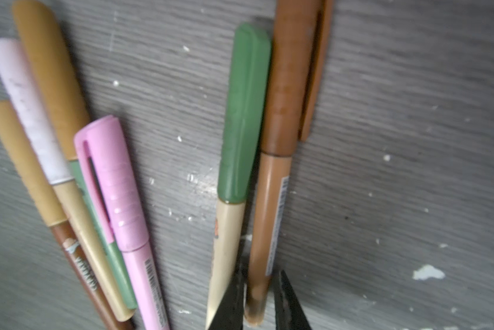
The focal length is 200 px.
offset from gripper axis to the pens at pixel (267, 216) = right 0 cm and up 4 cm
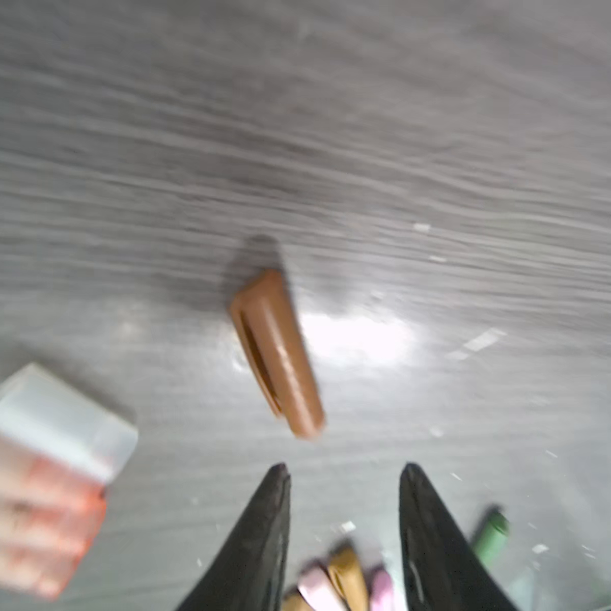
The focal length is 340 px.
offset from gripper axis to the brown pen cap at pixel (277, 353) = left 2 cm and up 3 cm
